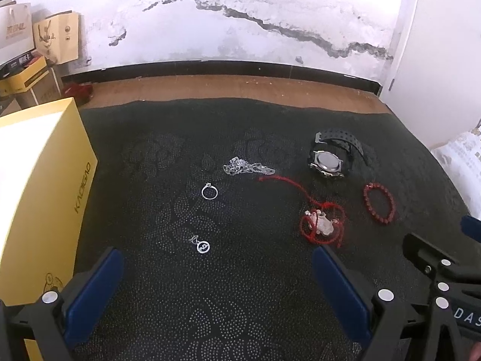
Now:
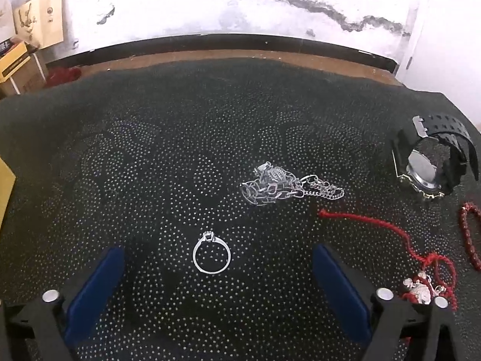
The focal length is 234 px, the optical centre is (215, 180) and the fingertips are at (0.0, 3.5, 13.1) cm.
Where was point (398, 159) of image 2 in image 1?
[312, 155]
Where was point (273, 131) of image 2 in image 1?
[241, 142]
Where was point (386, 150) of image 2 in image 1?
[307, 151]
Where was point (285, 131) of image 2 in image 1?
[248, 142]
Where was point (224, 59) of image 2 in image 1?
[219, 101]
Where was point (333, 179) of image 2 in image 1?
[270, 165]
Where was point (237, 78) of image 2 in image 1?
[225, 112]
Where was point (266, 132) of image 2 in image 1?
[237, 143]
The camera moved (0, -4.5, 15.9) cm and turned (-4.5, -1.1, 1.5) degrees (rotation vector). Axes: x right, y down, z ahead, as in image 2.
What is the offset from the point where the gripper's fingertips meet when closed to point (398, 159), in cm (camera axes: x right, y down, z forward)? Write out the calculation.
Same point in image 1: (312, 155)
Lens distortion: too large to triangulate
Depth ≈ 14.1 cm
Right of the camera ≈ 14.4 cm
Down from the camera ≈ -1.7 cm
From the fingertips = (right, down, depth) - fingertips = (14.4, -1.7, 14.1) - (0.0, 3.5, 13.1) = (14.4, -5.2, 1.0) cm
Would closing now pinch that exact spot? no
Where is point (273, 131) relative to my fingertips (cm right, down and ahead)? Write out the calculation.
Same point in image 1: (241, 142)
Lens distortion: small
Corrected for the turn = (241, 142) rotated by (4.5, 1.1, -1.5) degrees = (245, 122)
Disparity in x = 245 - 273 = -28 px
Pixels from centre = 245 - 215 = 30 px
Depth = (focal length × move right - pixels from centre × move ahead) / disparity = (234 × 0 - 30 × 15.9) / (-28) = (0 - 477) / (-28) = -477 / (-28) = 17.0 cm
Right of the camera ≈ 4.4 cm
Down from the camera ≈ -3.7 cm
From the fingertips = (right, down, depth) - fingertips = (4.4, -3.7, 17.0) - (0.0, 3.5, 13.1) = (4.4, -7.2, 3.9) cm
Would closing now pinch that exact spot? no
